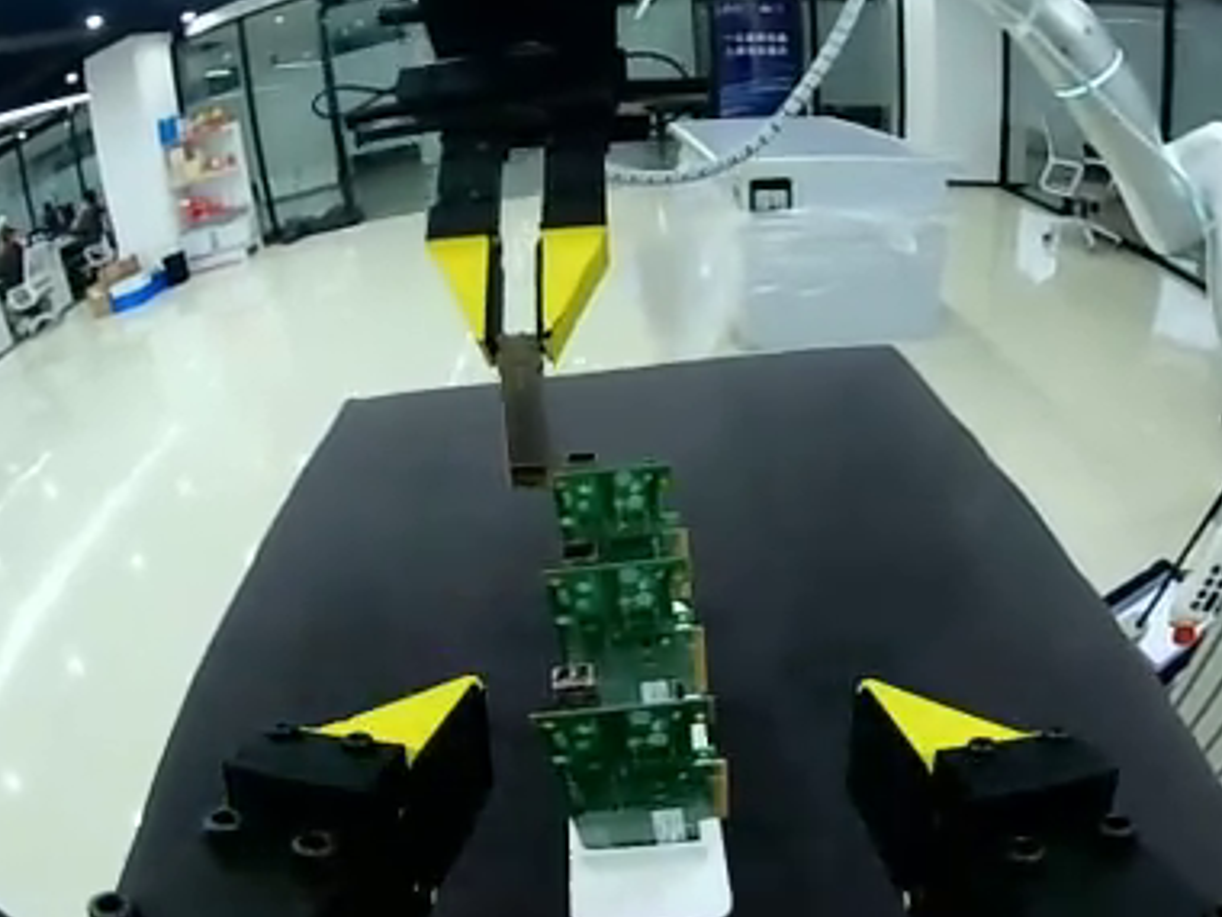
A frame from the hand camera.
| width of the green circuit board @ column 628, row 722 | 71 mm |
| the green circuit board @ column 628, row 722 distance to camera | 227 mm |
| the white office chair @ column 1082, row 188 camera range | 4012 mm |
